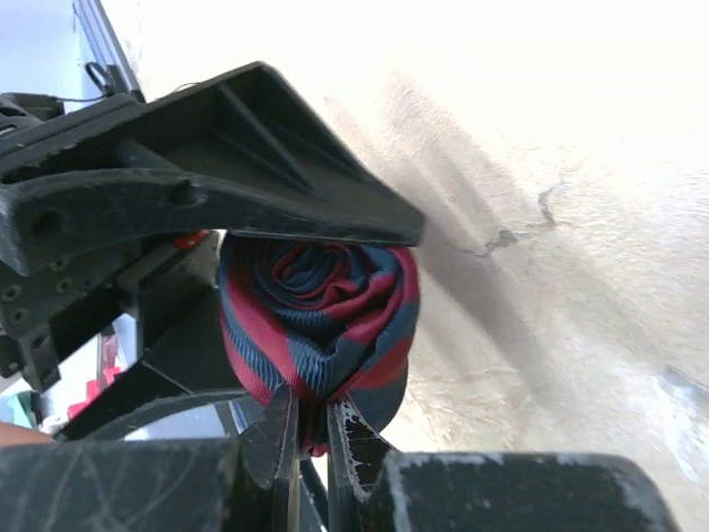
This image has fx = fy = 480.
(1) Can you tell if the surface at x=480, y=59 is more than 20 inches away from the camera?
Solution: nope
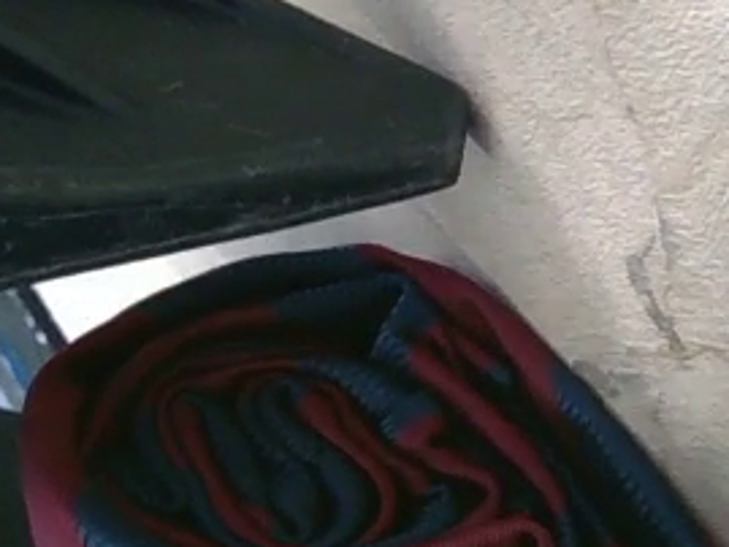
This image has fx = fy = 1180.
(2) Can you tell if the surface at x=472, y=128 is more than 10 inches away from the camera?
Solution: nope
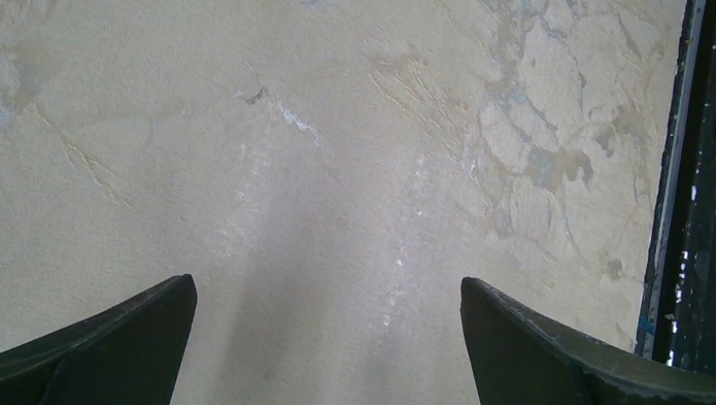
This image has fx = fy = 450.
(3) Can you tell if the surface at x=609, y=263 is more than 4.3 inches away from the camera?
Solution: yep
